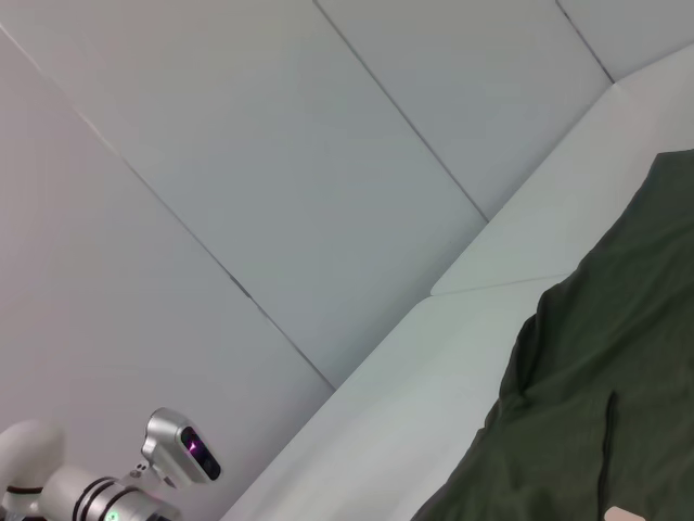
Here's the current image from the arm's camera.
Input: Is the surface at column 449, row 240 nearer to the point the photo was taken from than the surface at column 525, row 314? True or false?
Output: False.
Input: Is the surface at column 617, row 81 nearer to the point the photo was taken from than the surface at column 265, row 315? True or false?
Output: False.
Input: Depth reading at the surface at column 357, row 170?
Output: 1134 mm, roughly.
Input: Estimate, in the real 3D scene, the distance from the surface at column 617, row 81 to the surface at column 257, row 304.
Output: Roughly 836 mm.
